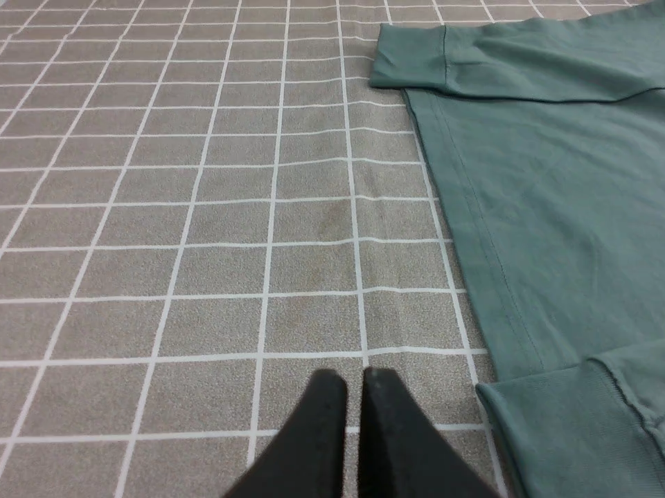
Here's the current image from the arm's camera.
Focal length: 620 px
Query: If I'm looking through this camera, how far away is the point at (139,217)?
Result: Roughly 14.2 inches
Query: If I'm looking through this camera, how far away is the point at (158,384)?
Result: Roughly 10.7 inches
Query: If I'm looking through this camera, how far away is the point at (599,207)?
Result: Roughly 14.3 inches
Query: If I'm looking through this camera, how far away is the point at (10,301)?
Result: Roughly 12.2 inches
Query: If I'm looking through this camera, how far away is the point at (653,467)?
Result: Roughly 9.3 inches
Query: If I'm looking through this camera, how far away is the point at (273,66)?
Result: Roughly 20.1 inches
